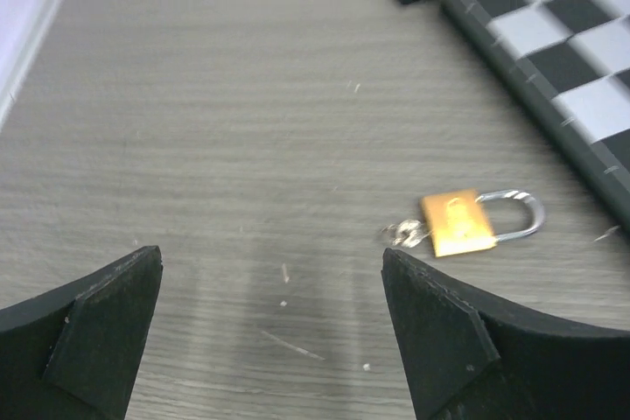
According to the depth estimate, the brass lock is 0.208 m from the camera.
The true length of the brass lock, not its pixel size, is 0.069 m.
